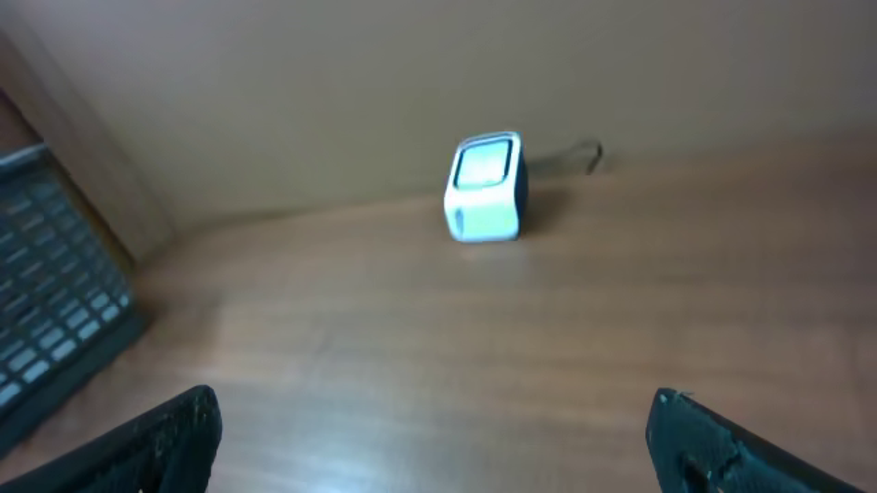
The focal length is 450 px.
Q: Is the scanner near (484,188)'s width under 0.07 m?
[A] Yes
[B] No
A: [B]
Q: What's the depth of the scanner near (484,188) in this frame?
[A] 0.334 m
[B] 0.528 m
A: [B]
